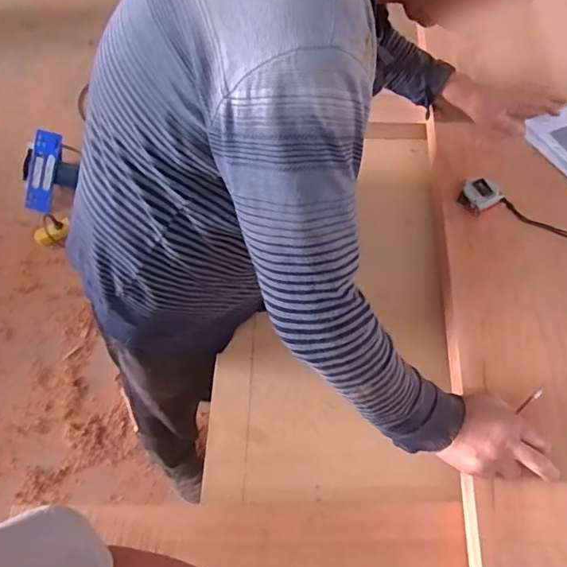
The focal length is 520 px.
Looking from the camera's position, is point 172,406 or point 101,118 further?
point 172,406

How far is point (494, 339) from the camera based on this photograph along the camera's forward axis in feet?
2.42

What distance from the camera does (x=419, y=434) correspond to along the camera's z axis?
2.048 feet

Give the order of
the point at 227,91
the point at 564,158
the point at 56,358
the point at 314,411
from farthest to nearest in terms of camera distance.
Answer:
the point at 56,358
the point at 564,158
the point at 314,411
the point at 227,91

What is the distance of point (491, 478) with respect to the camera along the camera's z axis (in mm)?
635

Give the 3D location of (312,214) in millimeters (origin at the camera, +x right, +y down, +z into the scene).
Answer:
(27, -64, 475)

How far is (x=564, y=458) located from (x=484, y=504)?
4.82 inches

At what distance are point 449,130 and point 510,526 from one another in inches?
26.27

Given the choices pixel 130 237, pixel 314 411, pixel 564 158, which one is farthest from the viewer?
pixel 564 158

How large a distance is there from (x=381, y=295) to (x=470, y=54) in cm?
56.8

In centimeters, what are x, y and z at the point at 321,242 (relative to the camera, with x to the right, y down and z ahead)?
(3.6, -3.8, 48.5)

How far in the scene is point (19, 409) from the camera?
1510 millimetres

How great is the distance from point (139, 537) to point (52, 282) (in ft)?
4.27

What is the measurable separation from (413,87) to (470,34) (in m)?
0.29

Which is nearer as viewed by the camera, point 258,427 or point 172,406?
point 258,427

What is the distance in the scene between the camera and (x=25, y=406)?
1518mm

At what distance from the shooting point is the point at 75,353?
163.7 cm

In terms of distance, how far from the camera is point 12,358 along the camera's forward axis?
1.60m

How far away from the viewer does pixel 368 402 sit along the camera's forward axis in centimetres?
58.5

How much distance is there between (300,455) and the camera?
30.49 inches

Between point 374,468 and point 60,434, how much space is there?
1.09m

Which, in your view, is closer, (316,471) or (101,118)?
(101,118)

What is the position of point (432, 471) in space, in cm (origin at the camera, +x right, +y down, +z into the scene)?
(20.6, 26.0, 70.9)
